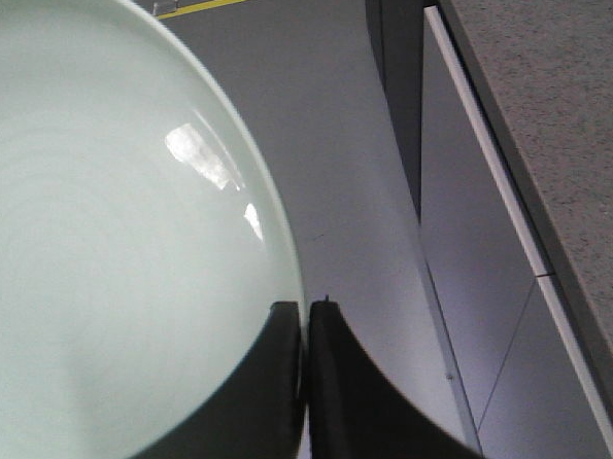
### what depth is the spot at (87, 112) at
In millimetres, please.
About 161 mm from the camera.

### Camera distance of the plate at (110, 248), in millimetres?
164 mm.

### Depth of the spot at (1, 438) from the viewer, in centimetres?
17.0 cm from the camera.

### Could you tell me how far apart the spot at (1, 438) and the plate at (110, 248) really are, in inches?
roughly 2.9 in

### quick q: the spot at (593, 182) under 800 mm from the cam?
yep

